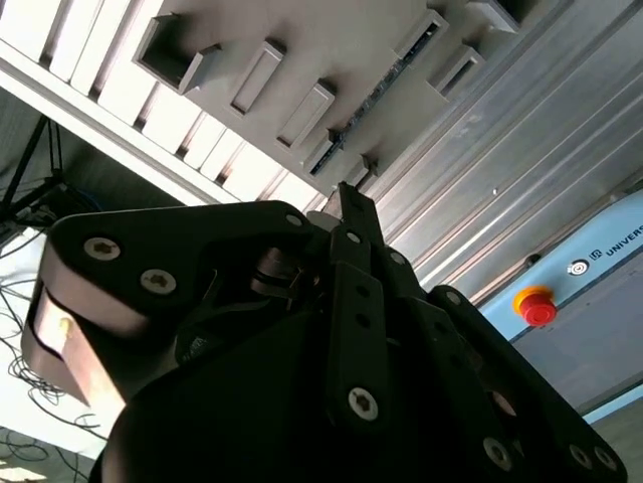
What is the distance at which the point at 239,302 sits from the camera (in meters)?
0.11

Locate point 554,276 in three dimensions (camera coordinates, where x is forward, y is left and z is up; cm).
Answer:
(35.7, -21.1, -3.4)

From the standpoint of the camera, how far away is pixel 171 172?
359 mm

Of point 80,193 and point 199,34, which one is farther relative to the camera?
point 80,193

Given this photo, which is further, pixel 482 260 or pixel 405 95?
pixel 482 260

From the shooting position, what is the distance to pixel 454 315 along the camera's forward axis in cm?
11.9

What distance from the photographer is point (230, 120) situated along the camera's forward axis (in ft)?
1.05

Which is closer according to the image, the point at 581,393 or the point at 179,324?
the point at 179,324

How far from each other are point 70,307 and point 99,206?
4.641 feet

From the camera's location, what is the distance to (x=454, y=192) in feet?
1.16

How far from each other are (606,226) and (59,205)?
1.38 meters

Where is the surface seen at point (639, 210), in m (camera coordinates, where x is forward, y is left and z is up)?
(0.319, -0.259, 0.022)

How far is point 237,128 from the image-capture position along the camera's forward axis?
0.32 m

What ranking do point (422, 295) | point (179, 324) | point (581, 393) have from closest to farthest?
point (179, 324) < point (422, 295) < point (581, 393)

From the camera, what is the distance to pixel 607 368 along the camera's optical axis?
1.399 ft

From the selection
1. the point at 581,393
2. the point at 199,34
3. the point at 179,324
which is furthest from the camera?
the point at 581,393

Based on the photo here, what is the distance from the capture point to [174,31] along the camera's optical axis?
0.29 m

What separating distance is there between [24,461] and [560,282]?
9.035 ft

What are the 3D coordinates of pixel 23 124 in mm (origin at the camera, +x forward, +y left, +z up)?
(1185, 893, 343)

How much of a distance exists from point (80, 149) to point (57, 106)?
1.04 metres

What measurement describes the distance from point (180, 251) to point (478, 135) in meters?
0.30

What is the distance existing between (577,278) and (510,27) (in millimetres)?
230

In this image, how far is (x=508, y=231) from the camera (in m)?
0.37
